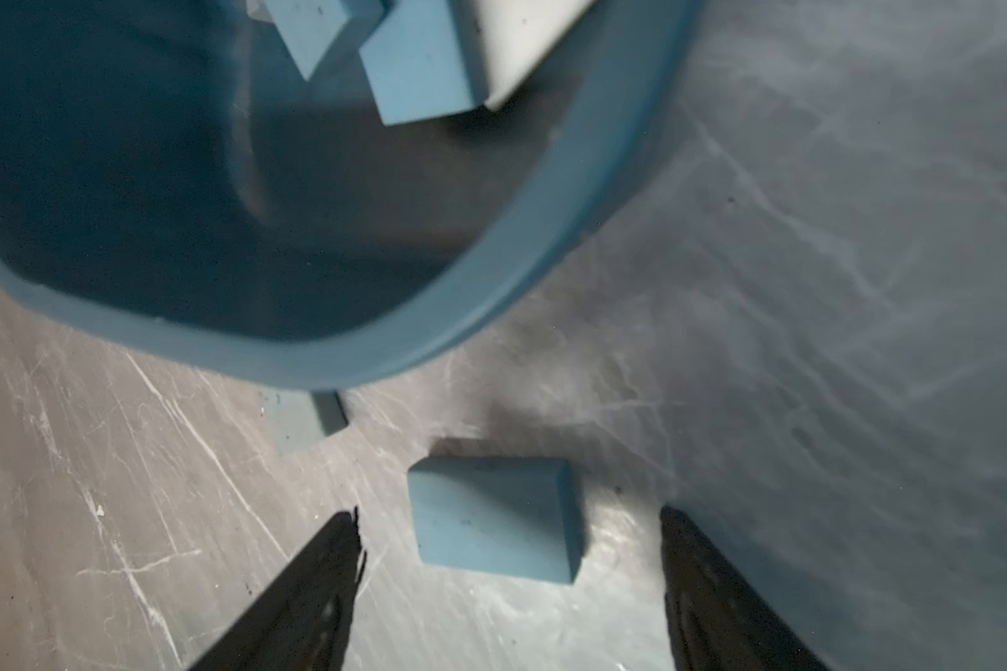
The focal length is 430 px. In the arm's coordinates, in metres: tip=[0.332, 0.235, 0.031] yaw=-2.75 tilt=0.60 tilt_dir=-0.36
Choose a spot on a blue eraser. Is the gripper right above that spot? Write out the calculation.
Blue eraser: pixel (496, 517)
Spot straight below the gripper: (527, 516)
Gap right in the image ≈ -0.009 m
Gap up in the image ≈ -0.003 m
Image right, in the arm's axes = (cos(yaw), sin(yaw)) = (cos(-2.75), sin(-2.75)) = (-0.924, -0.382)
Image up, in the arm's axes = (-sin(yaw), cos(yaw)) = (0.382, -0.924)
Move = gap right × image right + gap up × image up = -0.009 × (-0.924, -0.382) + (-0.003) × (0.382, -0.924) = (0.007, 0.006) m
New position = tip + move = (0.332, 0.235) + (0.007, 0.006) = (0.339, 0.241) m
Distance to move = √(0.007² + 0.006²) = 0.009 m
Lined up (within 0.02 m)? 0.009 < 0.02, so yes
